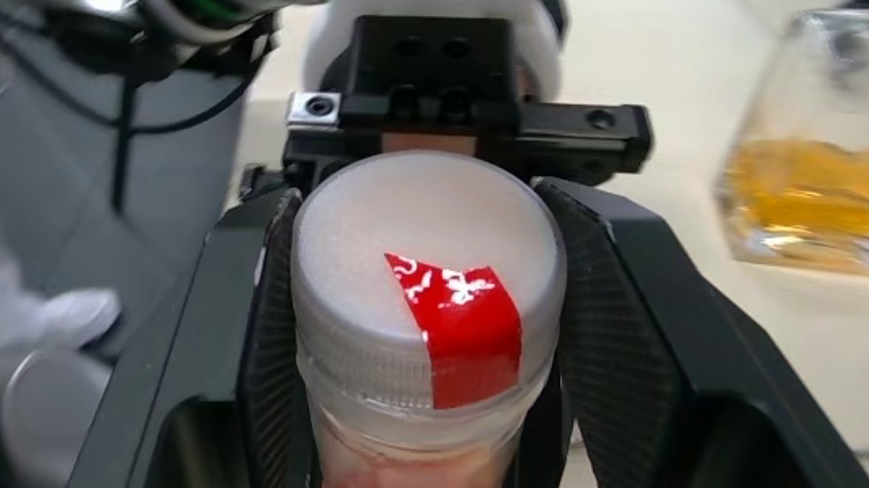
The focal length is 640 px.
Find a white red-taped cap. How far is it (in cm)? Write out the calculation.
Position in the image: (425, 275)
Edges: (293, 283), (564, 283)
Span in the image = 564 − 293 = 271 px
Physical span ≈ 3.4 cm
Distance from the camera = focal length × physical span / span in the image = 640 × 3.4 / 271 = 8.0 cm
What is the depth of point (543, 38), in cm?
14.4
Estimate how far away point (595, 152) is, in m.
0.124
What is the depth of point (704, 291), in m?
0.065
